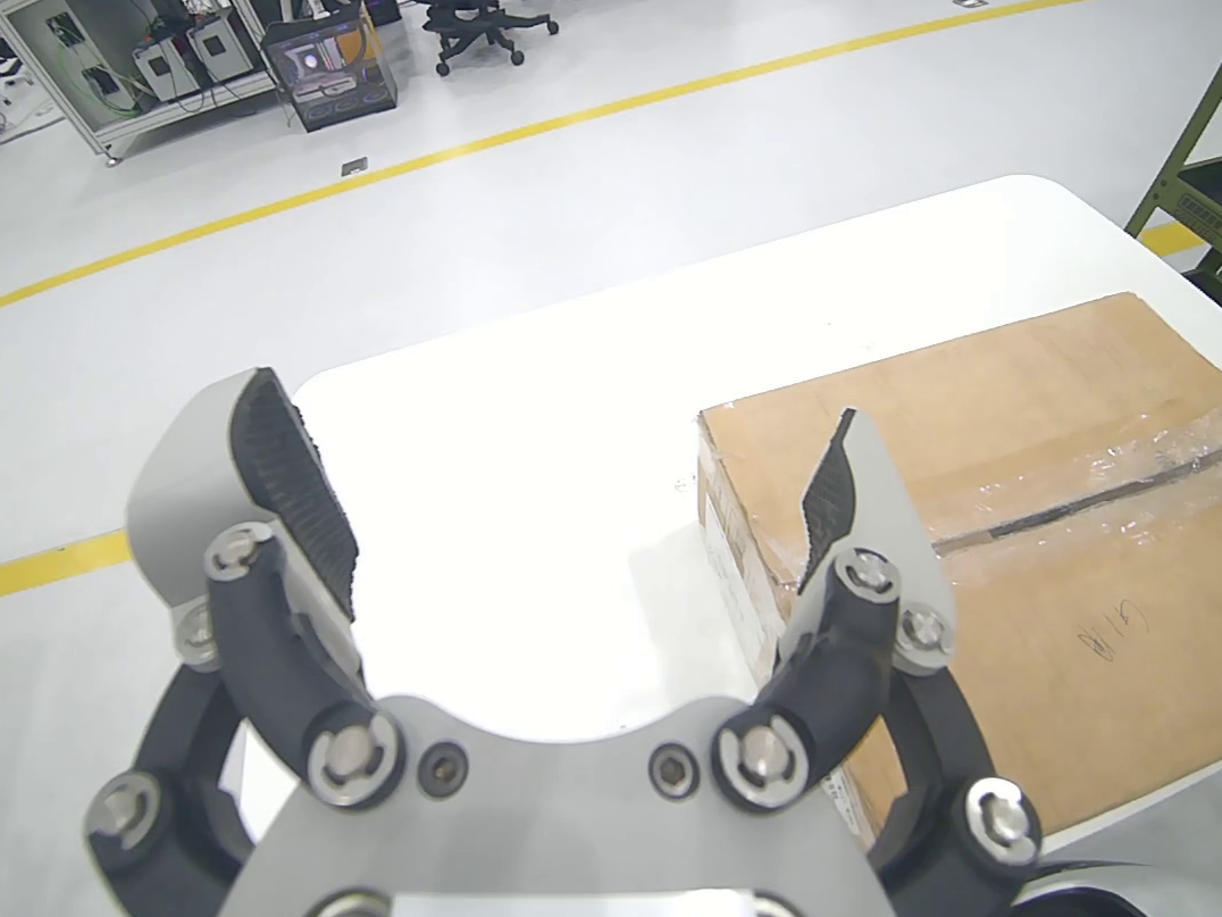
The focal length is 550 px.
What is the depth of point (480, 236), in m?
1.827
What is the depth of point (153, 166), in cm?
261.5
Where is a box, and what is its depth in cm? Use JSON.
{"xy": [1111, 626], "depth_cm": 22.7}
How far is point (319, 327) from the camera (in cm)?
167.4
